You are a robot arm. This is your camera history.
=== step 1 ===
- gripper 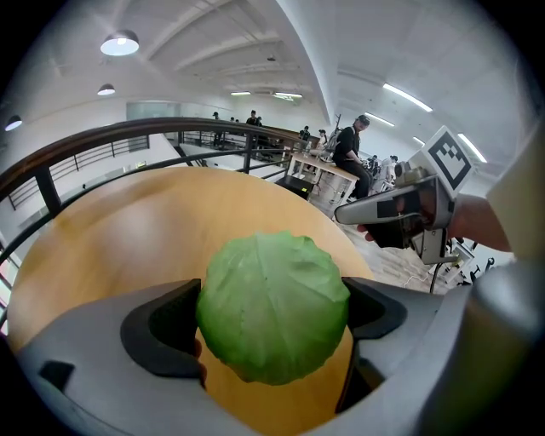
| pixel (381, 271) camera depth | 1.33 metres |
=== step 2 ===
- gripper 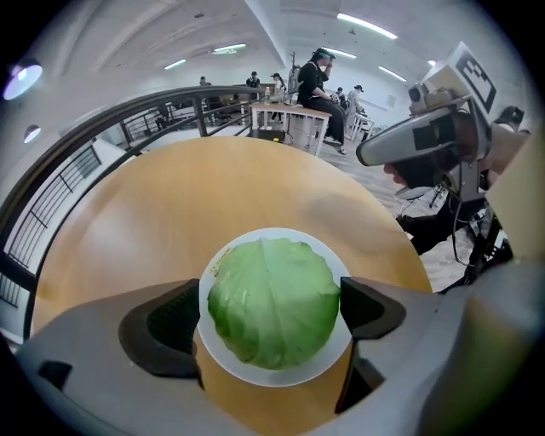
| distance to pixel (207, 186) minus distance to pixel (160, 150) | -0.12 metres |
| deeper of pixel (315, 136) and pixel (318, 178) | pixel (315, 136) |
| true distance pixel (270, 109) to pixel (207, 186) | 1.73 metres |
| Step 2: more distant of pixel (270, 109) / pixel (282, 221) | pixel (270, 109) |
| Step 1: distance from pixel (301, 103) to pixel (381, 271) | 7.13 metres |
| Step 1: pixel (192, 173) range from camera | 0.48 metres |
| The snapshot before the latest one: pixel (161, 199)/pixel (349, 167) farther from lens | pixel (349, 167) |
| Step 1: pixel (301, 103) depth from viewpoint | 4.91 metres |
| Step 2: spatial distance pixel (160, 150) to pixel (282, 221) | 0.50 metres |
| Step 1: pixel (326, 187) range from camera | 3.54 metres |
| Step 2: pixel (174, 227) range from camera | 0.15 metres |
